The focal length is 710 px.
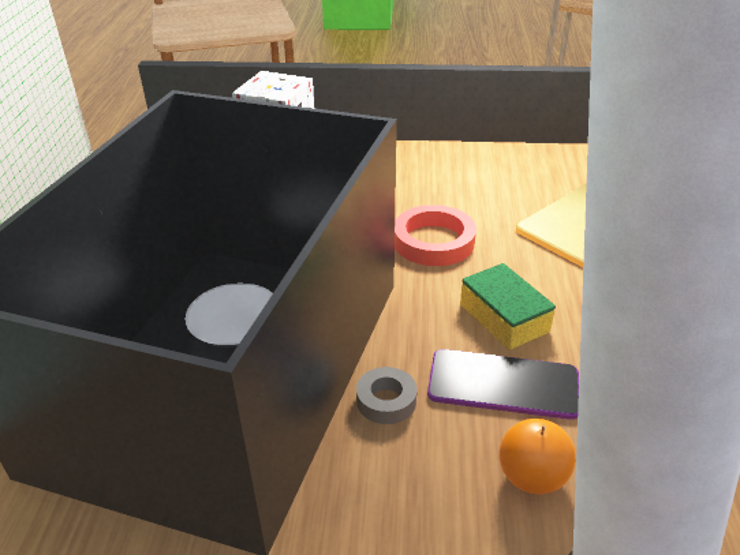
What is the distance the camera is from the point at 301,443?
61.4 cm

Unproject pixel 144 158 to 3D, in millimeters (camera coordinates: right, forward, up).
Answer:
(-240, 751, 126)

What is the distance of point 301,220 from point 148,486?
37.4 centimetres

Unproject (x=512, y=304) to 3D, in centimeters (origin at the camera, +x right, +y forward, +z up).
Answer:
(15.6, 77.4, -3.0)

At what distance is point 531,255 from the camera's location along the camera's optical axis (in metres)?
0.913

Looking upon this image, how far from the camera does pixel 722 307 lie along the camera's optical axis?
234 mm

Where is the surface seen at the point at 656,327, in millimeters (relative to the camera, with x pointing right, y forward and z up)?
(99, 245, -18)

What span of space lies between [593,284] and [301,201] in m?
0.590

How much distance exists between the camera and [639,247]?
232 mm

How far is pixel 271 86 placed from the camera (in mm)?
817

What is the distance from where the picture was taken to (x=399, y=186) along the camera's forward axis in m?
1.054

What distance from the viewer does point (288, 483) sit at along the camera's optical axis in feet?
1.970

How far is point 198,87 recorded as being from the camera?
1138 millimetres

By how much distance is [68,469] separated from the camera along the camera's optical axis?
594 millimetres
